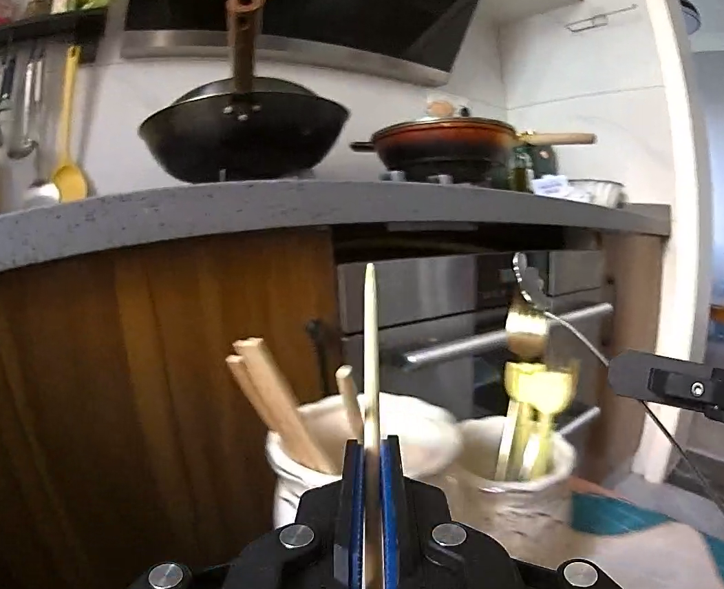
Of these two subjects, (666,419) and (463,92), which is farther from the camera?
(463,92)

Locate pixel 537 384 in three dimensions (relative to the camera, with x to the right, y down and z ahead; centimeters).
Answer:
(10.9, 5.3, 24.3)

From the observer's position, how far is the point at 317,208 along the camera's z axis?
38.8cm

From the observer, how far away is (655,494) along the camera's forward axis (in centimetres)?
96.2

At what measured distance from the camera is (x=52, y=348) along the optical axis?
291 millimetres

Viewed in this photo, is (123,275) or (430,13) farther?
(430,13)

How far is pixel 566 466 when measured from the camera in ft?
0.640

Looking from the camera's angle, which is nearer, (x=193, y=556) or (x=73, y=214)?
(x=73, y=214)

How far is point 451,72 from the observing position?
125.1cm

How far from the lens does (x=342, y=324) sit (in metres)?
0.450

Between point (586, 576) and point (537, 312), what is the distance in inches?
9.38

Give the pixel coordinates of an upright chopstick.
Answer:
(370,342)

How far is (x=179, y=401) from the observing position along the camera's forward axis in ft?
1.178

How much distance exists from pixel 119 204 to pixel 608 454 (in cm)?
115.8

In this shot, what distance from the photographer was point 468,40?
1.280 m

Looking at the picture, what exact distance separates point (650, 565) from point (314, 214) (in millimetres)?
417

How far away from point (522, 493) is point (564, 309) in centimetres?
58.5

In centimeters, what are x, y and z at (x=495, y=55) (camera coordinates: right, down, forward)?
(48.1, -91.1, 135.5)
